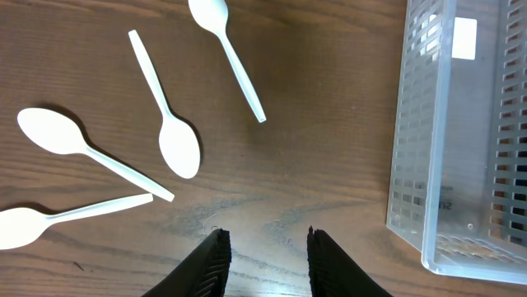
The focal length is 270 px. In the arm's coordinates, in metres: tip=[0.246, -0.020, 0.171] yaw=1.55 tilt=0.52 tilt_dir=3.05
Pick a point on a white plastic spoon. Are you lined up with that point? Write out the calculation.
White plastic spoon: at (25, 223)
Where the gripper would land: (258, 192)
Offset right in the picture ≈ -0.238 m
Offset up in the picture ≈ -0.031 m
Picture right, in the arm's axes = (cos(yaw), sin(yaw)) = (cos(1.55), sin(1.55)) = (0.021, 1.000)
Picture up, in the arm's axes = (-sin(yaw), cos(yaw)) = (-1.000, 0.021)
Move = offset right × picture right + offset up × picture up = -0.238 × (0.021, 1.000) + (-0.031) × (-1.000, 0.021) = (0.026, -0.239) m
Goal = tip + move = (0.246, -0.020) + (0.026, -0.239) = (0.272, -0.259) m
Distance to move = √(0.026² + (-0.239)²) = 0.240 m
Lined up (within 0.02 m)? 0.240 ≥ 0.02, so no
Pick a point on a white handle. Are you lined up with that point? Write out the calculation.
White handle: at (114, 205)
Where the gripper would land: (258, 192)
Offset right in the picture ≈ -0.150 m
Offset up in the picture ≈ -0.014 m
Picture right, in the arm's axes = (cos(yaw), sin(yaw)) = (cos(1.55), sin(1.55)) = (0.021, 1.000)
Picture up, in the arm's axes = (-sin(yaw), cos(yaw)) = (-1.000, 0.021)
Move = offset right × picture right + offset up × picture up = -0.150 × (0.021, 1.000) + (-0.014) × (-1.000, 0.021) = (0.011, -0.150) m
Goal = tip + move = (0.246, -0.020) + (0.011, -0.150) = (0.257, -0.170) m
Distance to move = √(0.011² + (-0.150)²) = 0.150 m
Lined up (within 0.02 m)? 0.150 ≥ 0.02, so no
